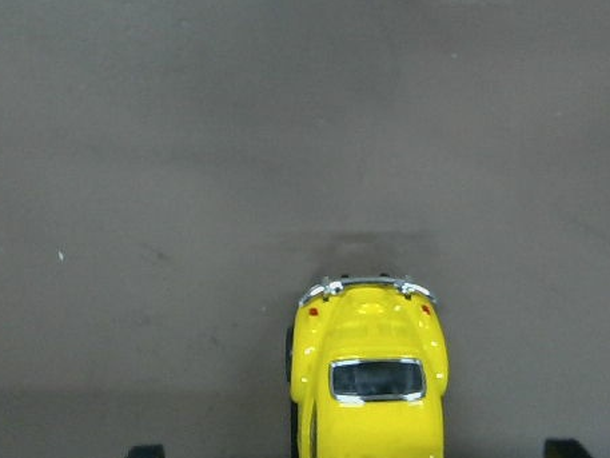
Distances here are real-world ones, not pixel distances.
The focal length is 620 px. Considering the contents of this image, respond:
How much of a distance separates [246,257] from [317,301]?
2.8 cm

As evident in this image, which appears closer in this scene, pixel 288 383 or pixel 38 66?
pixel 38 66

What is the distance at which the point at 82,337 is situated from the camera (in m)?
0.196

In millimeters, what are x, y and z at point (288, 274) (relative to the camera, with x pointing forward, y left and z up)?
(196, 5, -14)

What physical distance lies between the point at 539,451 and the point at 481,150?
4.14 inches

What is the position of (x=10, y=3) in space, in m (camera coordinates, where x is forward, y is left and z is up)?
(0.178, 0.085, 0.065)

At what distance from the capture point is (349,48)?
0.185 m

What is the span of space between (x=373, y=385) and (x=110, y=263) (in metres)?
0.090

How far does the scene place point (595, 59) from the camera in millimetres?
189

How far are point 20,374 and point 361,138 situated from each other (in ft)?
0.430

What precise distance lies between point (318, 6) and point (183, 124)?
53mm

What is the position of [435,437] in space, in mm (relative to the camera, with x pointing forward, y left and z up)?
(159, -34, -53)

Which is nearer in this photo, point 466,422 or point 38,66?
point 38,66

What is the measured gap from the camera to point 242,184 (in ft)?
0.625

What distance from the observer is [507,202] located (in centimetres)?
19.5

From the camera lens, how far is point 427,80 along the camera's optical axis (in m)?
0.188

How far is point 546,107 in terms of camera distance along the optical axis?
0.626ft

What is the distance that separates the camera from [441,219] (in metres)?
0.195

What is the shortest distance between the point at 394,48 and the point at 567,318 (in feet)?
0.340

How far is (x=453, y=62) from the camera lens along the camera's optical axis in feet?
0.614
